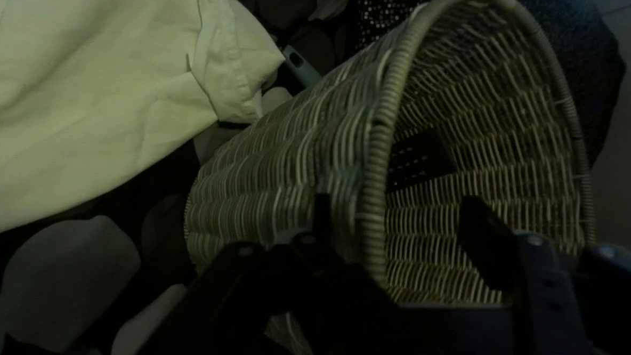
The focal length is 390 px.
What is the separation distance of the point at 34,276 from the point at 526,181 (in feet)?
1.301

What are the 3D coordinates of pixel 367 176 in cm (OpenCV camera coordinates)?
(1.9, 0.0, 14.4)

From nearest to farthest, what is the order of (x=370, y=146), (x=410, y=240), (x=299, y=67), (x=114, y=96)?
(x=370, y=146)
(x=114, y=96)
(x=410, y=240)
(x=299, y=67)

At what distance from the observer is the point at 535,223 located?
0.327m

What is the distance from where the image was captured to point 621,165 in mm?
953

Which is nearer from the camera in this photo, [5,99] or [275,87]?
[5,99]

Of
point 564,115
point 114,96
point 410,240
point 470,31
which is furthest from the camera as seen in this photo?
point 410,240

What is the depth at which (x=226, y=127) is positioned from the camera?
392 millimetres

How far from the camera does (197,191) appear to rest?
0.340m

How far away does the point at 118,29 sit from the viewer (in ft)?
1.073

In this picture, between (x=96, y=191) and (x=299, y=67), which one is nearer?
(x=96, y=191)

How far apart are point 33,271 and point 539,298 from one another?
0.328m

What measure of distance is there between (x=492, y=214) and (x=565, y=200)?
225 mm

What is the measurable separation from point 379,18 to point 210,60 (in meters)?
0.222

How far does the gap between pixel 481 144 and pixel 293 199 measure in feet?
0.763

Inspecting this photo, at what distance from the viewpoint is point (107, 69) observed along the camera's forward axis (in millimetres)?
329

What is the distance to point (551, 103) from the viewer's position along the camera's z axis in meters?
0.302

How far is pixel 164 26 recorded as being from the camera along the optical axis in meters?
0.344

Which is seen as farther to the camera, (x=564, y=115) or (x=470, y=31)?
(x=564, y=115)

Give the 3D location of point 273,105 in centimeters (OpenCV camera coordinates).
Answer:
(-4.7, -8.1, 43.9)

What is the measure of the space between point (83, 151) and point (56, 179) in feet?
0.095

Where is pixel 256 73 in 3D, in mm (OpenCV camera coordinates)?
(-55, -98, 366)

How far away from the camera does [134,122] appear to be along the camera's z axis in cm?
33.7
